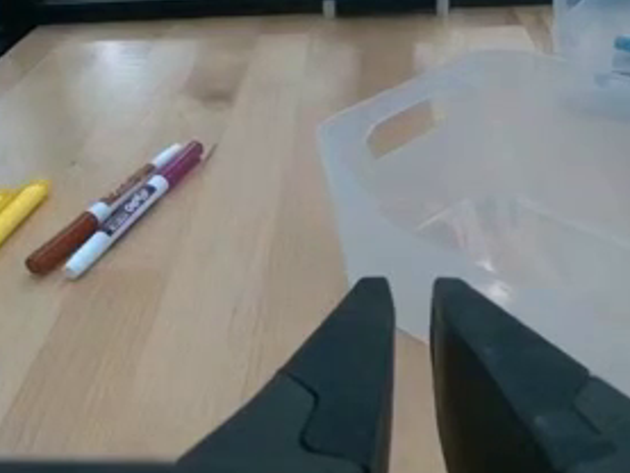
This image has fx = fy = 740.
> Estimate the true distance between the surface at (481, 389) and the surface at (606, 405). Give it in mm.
14 mm
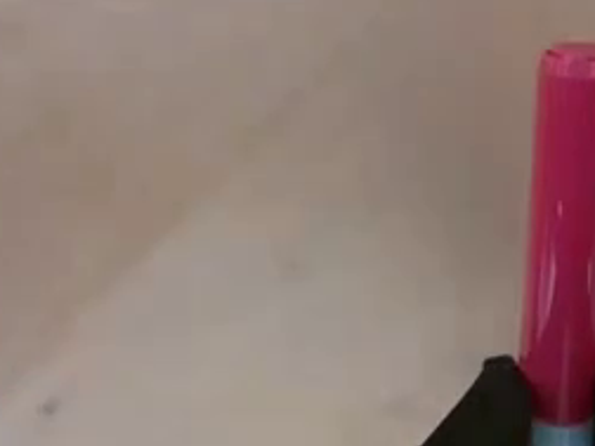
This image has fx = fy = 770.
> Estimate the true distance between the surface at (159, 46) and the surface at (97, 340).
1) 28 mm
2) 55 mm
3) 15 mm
2) 55 mm
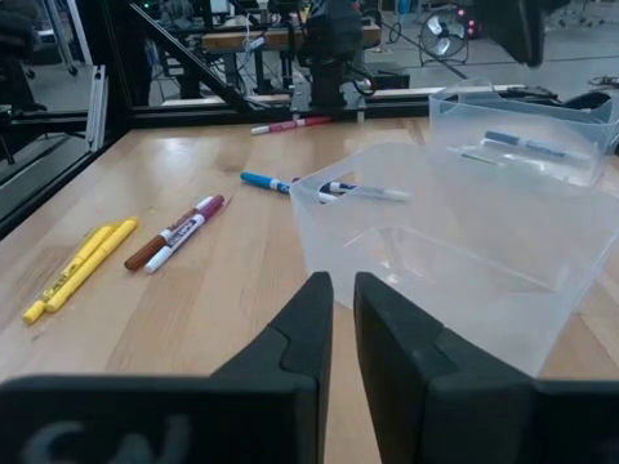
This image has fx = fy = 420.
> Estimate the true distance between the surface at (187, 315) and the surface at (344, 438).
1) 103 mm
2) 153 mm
2) 153 mm
